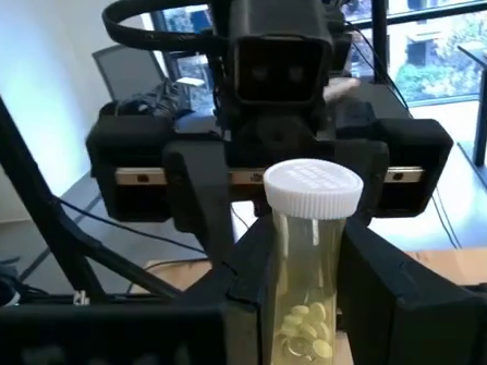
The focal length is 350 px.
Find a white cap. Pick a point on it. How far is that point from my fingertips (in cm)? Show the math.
Where the fingertips would meet: at (306, 229), depth ≈ 10.9 cm
White cap: at (314, 186), depth ≈ 9.0 cm
Forward = object depth − fingertip depth = 9.0 − 10.9 = -1.9 cm
Right of the fingertips ≈ 0.0 cm
Down from the fingertips ≈ -1.4 cm
Straight-line distance = √(forward² + right² + down²) = √((-1.9)² + 0.0² + (-1.4)²) = 2.4 cm
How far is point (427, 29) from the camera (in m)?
3.23
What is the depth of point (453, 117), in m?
3.13
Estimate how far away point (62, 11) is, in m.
2.94
